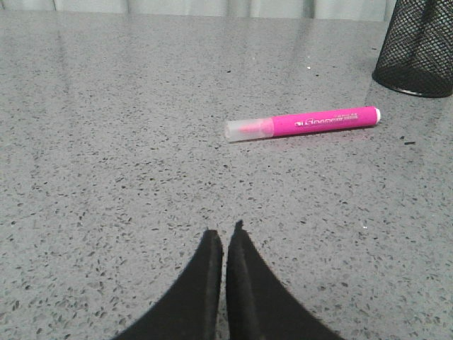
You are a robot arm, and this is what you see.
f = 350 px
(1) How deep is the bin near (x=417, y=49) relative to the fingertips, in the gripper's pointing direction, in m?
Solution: 0.247 meters from the fingertips.
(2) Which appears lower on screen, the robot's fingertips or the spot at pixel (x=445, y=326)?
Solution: The spot at pixel (x=445, y=326) is lower in the 2D image.
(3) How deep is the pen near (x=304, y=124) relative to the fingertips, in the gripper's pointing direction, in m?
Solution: 0.160 meters from the fingertips.
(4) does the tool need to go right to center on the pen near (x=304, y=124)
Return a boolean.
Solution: true
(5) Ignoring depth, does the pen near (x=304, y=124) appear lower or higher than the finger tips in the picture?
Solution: The pen near (x=304, y=124) is higher in the picture.
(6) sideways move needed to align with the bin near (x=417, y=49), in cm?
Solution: Close to 18.4 centimeters to the right.
